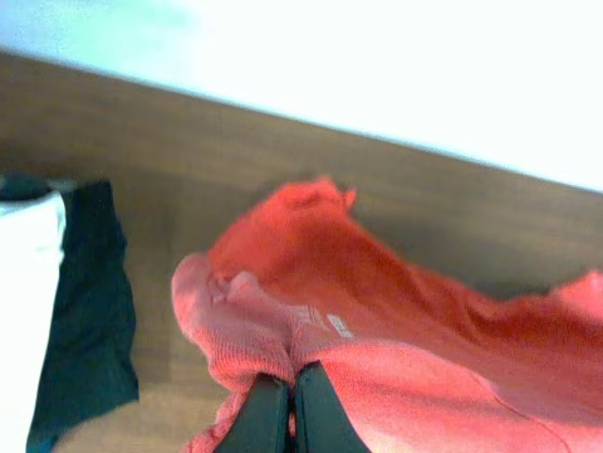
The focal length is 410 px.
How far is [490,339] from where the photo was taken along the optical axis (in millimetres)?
535

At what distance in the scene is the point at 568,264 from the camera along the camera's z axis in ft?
2.114

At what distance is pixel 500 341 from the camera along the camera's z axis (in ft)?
1.754

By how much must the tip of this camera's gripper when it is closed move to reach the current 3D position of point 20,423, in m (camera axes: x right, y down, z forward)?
(-0.234, 0.131, 0.240)

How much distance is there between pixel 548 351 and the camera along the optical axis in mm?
537

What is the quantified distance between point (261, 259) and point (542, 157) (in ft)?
1.651

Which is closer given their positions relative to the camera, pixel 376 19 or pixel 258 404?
pixel 258 404

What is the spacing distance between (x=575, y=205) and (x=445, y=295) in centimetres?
33.8

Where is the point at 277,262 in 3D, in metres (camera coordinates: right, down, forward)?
(-0.032, 0.046, 0.530)

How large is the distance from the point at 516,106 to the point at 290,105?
0.332m

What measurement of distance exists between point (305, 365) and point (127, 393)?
1.276 ft

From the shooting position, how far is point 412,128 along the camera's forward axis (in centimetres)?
65.2

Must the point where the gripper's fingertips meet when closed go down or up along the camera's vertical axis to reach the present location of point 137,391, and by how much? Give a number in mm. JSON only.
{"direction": "down", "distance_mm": 136}

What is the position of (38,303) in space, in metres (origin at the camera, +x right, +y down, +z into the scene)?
(-0.245, 0.072, 0.373)

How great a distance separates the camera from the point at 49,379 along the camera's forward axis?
1.245 ft

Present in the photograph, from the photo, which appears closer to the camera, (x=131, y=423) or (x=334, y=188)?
(x=131, y=423)

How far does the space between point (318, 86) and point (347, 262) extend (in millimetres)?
258

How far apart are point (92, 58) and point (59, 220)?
31.2cm

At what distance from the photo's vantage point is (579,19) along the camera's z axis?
47.3 cm

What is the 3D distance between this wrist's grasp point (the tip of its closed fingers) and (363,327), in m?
0.418

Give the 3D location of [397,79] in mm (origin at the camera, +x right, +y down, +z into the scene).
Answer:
(134, -205, 571)

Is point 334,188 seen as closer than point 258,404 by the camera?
No

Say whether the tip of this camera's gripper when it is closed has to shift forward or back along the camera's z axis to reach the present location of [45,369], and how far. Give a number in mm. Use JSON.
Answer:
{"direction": "forward", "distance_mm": 285}

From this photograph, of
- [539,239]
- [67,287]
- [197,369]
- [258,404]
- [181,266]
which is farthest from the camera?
[539,239]

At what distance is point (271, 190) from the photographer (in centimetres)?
58.7

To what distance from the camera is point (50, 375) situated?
381 millimetres

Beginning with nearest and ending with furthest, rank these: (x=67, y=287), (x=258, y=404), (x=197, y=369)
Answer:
1. (x=258, y=404)
2. (x=67, y=287)
3. (x=197, y=369)
